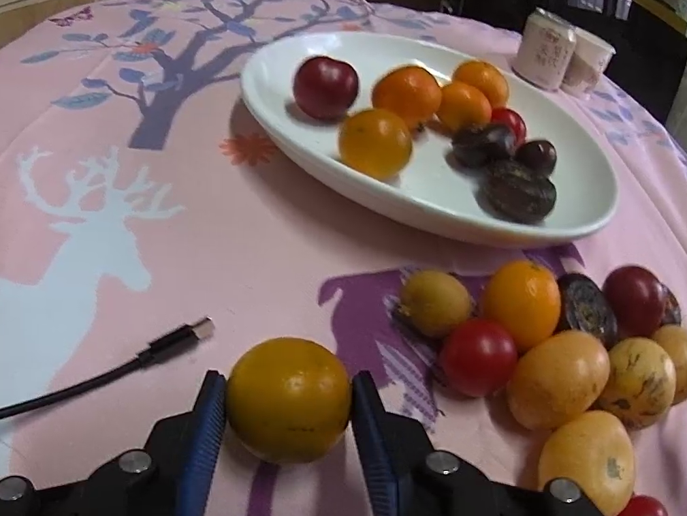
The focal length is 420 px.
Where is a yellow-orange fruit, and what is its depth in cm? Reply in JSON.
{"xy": [289, 399], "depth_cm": 10.6}
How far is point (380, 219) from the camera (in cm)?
20.7
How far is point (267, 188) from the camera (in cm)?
21.4
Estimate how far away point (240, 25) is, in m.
0.386
